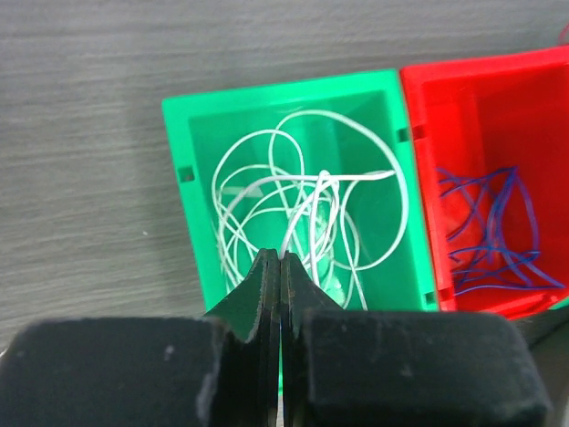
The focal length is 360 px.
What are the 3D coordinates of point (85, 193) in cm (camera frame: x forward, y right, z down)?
(22.6, -12.6, -1.2)

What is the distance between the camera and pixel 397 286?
212 mm

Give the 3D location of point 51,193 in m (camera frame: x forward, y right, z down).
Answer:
(0.222, -0.145, -0.012)

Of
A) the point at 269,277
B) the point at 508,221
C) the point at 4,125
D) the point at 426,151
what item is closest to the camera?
the point at 269,277

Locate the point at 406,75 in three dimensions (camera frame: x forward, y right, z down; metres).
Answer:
(0.183, 0.062, -0.071)

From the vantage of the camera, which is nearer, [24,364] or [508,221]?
[24,364]

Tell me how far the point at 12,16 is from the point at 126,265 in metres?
0.163

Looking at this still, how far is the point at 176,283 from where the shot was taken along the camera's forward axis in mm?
239

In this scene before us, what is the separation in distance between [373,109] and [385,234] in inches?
2.87

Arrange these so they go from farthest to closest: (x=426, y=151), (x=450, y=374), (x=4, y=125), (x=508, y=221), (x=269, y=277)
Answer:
(x=508, y=221) > (x=4, y=125) > (x=426, y=151) > (x=269, y=277) > (x=450, y=374)

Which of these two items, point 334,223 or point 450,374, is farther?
point 334,223

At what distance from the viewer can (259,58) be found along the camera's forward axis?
9.66 inches

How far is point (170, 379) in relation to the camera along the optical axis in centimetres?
3.0

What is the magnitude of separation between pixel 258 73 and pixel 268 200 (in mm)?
87

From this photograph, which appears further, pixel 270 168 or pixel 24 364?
pixel 270 168

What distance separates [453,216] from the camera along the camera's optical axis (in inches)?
10.97

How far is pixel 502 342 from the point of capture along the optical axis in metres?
0.033

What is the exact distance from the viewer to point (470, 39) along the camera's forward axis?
27.9 cm

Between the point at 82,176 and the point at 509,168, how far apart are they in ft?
0.964

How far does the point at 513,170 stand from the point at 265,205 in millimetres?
180

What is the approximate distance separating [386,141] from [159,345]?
0.178 metres

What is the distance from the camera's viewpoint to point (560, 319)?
305 millimetres

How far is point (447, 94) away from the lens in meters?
0.231
